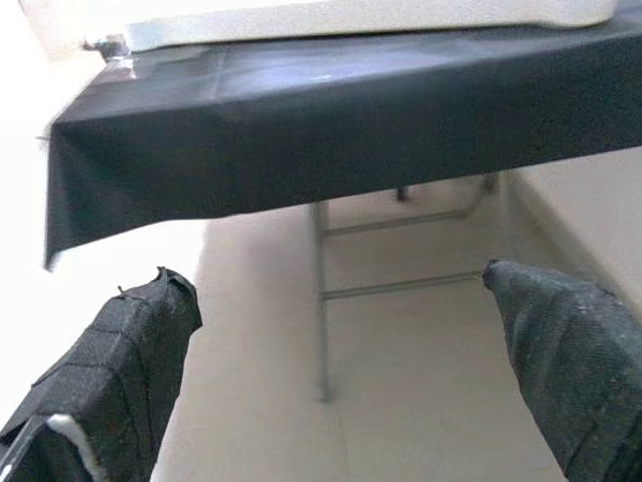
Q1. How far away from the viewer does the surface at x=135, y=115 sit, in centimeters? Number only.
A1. 43.2

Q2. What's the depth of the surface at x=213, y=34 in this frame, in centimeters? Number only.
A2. 58.5

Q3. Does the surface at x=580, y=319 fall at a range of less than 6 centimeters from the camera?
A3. no

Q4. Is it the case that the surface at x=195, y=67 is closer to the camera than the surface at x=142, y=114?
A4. no

